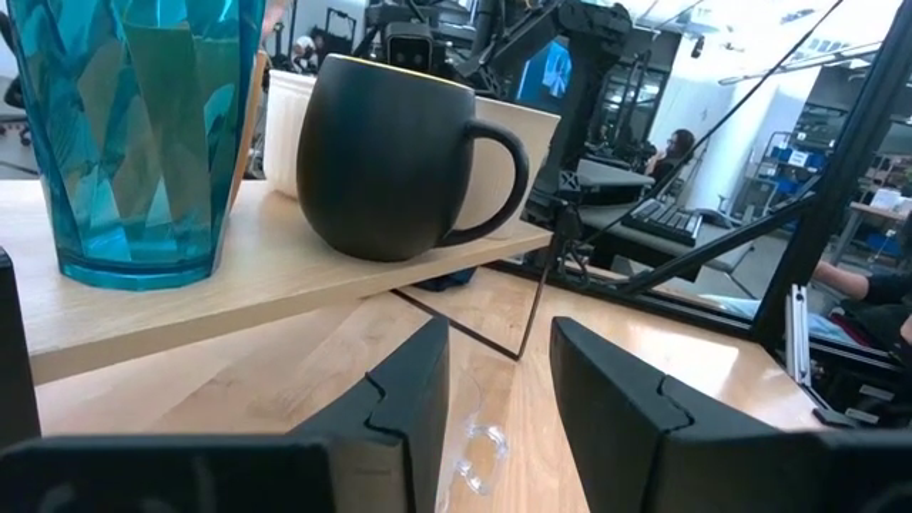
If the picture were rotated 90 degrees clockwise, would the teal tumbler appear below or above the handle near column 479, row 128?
above
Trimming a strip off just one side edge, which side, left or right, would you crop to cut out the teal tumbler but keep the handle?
left
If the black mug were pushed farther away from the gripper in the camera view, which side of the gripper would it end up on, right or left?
left
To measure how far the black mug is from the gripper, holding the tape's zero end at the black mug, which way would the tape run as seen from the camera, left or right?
right
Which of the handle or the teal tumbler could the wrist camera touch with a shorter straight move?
the teal tumbler
